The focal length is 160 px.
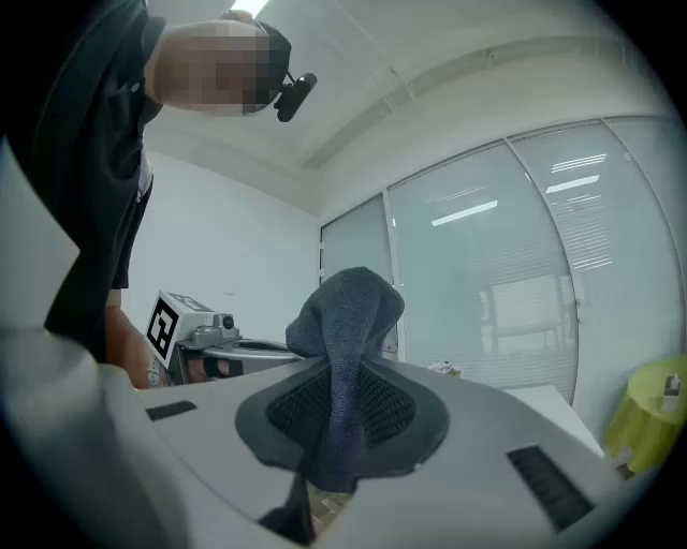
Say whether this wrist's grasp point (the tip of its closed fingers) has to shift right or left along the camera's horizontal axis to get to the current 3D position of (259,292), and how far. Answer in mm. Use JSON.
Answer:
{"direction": "left", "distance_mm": 755}

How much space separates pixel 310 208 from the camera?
1989 millimetres

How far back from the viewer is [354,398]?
0.090m

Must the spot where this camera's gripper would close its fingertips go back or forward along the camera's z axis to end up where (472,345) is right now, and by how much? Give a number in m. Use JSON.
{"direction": "forward", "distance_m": 0.628}

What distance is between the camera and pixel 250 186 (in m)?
1.518

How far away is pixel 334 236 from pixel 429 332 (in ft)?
4.308

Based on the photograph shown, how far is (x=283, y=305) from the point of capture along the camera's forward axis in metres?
1.486

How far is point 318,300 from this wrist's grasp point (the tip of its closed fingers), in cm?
3.6

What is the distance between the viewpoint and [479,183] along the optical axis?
80.0 cm

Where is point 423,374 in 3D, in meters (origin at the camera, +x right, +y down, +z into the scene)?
(0.041, 0.052, 0.071)

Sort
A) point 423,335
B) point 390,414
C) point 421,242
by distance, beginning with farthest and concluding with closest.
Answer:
point 421,242 > point 423,335 > point 390,414

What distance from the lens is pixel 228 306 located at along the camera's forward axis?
1156 mm

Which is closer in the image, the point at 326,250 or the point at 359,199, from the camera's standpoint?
the point at 359,199

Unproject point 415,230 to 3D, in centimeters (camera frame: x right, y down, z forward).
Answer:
(52.6, -31.9, 110.8)

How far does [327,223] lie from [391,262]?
3.305 feet

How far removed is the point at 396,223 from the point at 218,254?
1.508m

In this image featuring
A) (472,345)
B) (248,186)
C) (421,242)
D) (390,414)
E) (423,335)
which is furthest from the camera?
(248,186)

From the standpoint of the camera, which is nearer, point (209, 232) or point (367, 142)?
point (209, 232)

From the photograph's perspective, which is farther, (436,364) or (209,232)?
(209,232)

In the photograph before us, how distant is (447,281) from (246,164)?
2314 millimetres

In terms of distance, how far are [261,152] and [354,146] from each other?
1.207 m

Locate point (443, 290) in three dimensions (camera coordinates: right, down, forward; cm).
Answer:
(62.2, 10.3, 91.7)

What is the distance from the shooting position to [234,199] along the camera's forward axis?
4.385ft

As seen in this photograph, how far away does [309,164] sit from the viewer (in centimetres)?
212.9

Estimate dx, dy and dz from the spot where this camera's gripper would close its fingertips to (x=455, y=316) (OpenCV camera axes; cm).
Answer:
(67.1, 20.5, 73.2)

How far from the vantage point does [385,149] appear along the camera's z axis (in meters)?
1.404

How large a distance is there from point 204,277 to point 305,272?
0.959 metres
